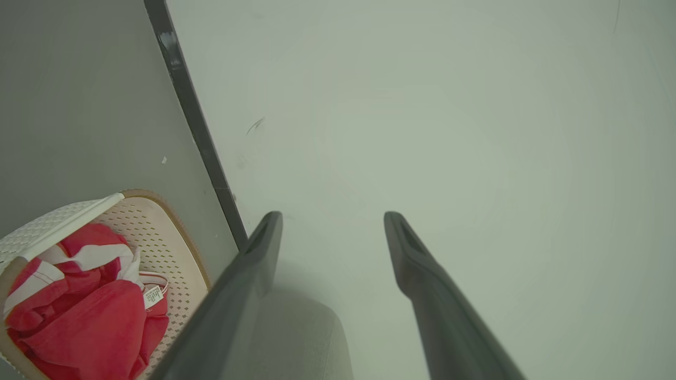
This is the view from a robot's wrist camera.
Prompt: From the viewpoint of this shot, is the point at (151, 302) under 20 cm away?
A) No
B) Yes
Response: A

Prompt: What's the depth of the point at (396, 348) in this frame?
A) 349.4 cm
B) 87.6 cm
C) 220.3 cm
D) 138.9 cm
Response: B

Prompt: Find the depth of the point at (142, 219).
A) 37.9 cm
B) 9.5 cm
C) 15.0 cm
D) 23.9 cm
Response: A

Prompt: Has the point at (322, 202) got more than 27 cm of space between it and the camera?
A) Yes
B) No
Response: A

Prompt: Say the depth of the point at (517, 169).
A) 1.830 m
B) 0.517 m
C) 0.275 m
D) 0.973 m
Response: B

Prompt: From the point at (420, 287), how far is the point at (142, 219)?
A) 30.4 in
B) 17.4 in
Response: B

